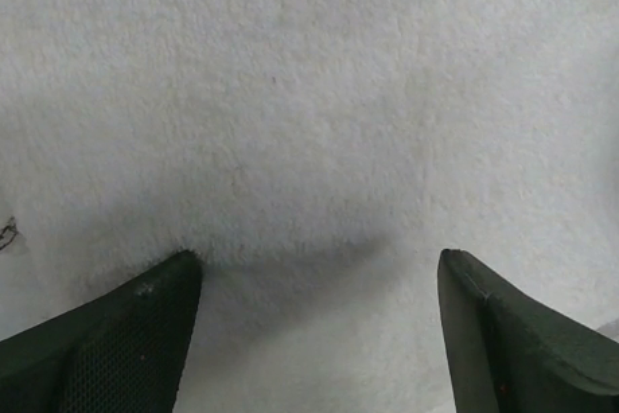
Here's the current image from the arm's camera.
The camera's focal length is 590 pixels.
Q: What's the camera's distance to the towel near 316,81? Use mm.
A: 150
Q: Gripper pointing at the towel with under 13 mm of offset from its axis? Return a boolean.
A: False
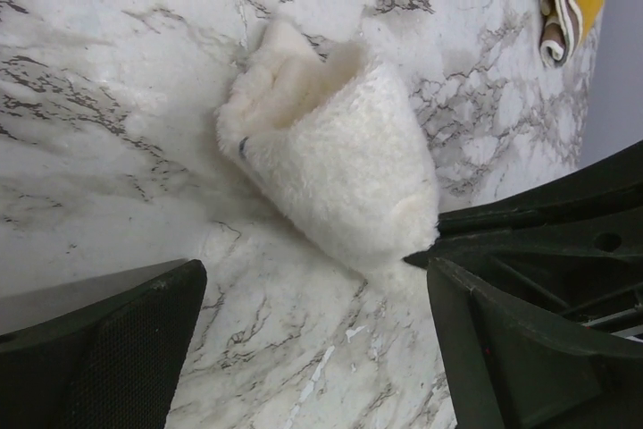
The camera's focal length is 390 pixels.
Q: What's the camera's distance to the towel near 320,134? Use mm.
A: 121
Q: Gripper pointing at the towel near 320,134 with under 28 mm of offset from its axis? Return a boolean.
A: False
